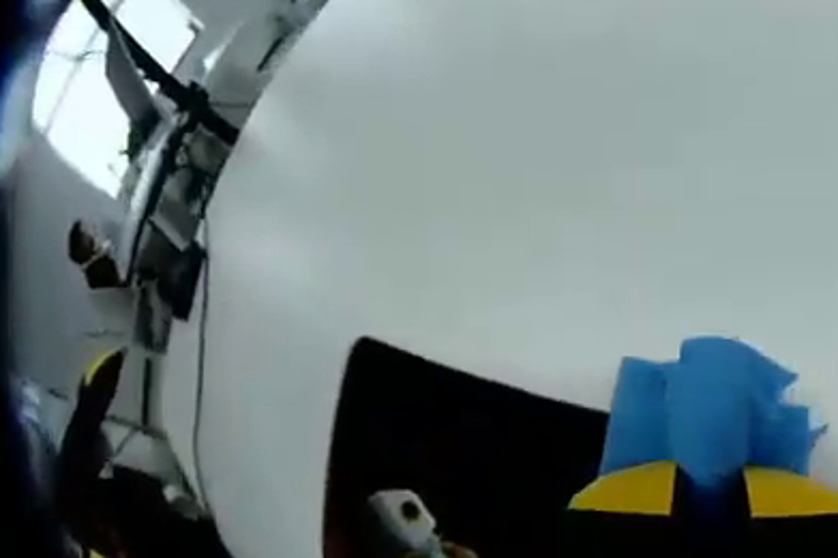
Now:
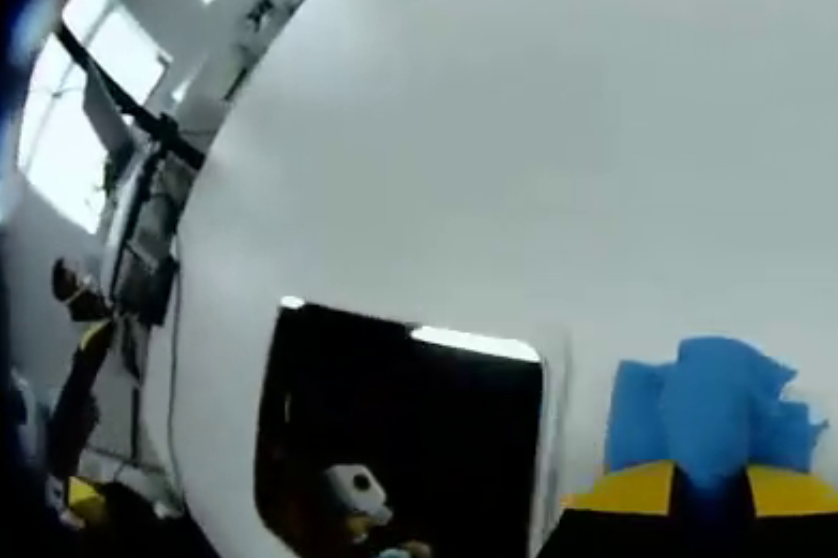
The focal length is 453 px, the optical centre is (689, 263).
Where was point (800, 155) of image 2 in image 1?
out of view
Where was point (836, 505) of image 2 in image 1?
on the gripper
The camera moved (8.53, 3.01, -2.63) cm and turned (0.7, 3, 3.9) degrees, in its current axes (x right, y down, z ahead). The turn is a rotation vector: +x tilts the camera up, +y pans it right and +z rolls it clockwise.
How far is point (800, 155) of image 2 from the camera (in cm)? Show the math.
Same point in image 1: out of view, so can't triangulate
Depth by eye ≈ 19.2 cm
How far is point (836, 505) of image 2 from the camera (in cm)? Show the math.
Same point in image 1: it moves with the camera, so can't triangulate
Depth by eye ≈ 8.1 cm
